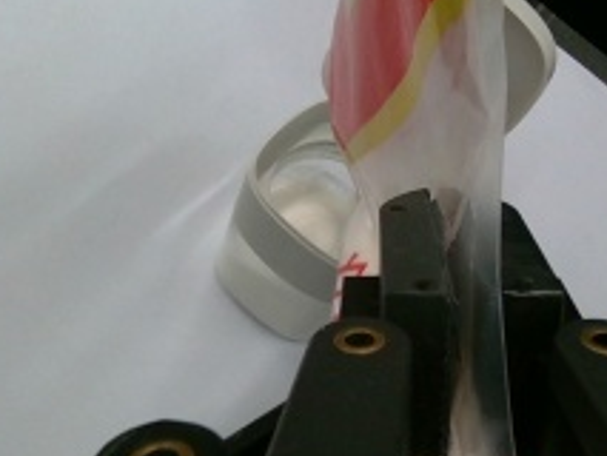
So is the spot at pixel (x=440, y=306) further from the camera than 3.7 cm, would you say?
Yep

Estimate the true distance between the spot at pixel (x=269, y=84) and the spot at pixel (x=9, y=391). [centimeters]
22.6 cm

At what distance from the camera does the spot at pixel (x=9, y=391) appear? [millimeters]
289 mm

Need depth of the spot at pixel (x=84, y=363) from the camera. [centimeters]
30.1 cm

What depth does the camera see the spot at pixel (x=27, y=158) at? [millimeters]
340 mm

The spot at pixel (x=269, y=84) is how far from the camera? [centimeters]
40.0 cm

